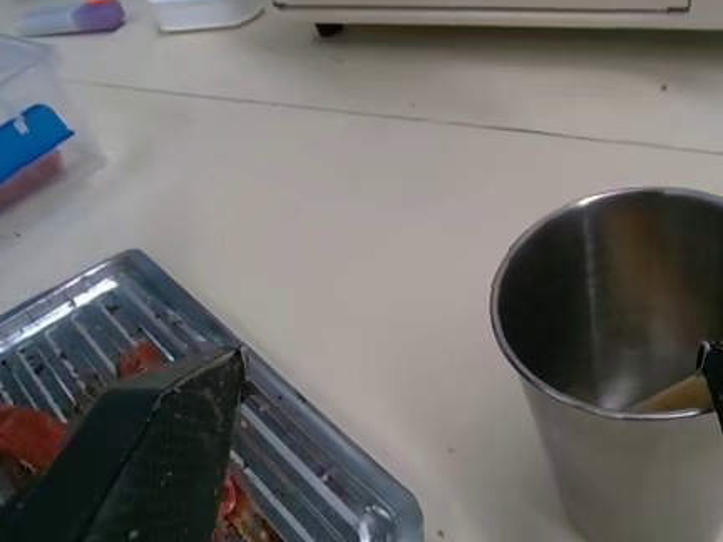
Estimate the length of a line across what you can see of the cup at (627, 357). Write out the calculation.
True size ≈ 9.3 cm
Edges: (564, 508), (698, 192)
Size in the image = √((698 − 564)² + (508 − 192)²) = 343 px
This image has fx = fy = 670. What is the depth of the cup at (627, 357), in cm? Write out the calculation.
Distance from the camera = focal length × true size ÷ size in the image = 670 × 9.3 ÷ 343 = 18.2 cm
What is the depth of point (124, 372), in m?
0.27
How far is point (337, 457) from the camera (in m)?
0.22
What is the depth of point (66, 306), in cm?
31.9
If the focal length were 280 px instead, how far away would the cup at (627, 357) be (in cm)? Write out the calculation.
Distance from the camera = focal length × true size ÷ size in the image = 280 × 9.3 ÷ 343 = 7.6 cm
